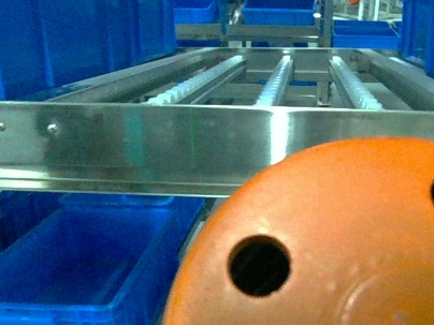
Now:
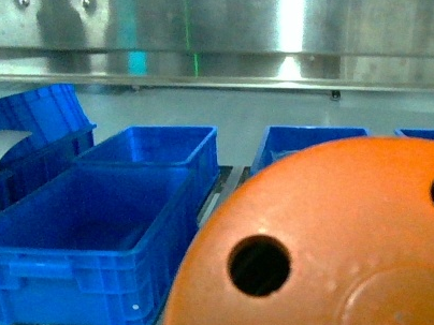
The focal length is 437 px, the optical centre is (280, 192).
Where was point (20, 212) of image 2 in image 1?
[9, 260]
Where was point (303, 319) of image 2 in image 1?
moved
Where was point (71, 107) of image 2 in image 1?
hidden
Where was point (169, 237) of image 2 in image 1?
[147, 282]
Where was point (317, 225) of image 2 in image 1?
moved
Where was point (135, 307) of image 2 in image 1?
out of view
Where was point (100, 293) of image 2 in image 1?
out of view
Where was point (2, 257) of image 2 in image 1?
out of view
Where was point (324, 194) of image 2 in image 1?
moved
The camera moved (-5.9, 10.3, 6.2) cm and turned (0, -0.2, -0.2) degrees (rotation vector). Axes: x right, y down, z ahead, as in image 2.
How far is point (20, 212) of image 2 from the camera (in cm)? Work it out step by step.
Same point in image 1: (9, 260)
Lens distortion: small
Corrected for the turn = (9, 260) rotated by (0, 0.2, 0.2) degrees = (11, 259)
Shift in y = 259 - 212 = 47 px
Pixels from centre = 259 - 192 = 67 px
Depth = (focal length × move down - pixels from centre × move ahead) / shift = (437 × 10.3 - 67 × 6.2) / 47 = (4501.1 - 415.4) / 47 = 4085.7 / 47 = 86.9 cm
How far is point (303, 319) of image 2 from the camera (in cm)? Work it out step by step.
Same point in image 1: it moved, so can't triangulate
Depth ≈ 7.2 cm
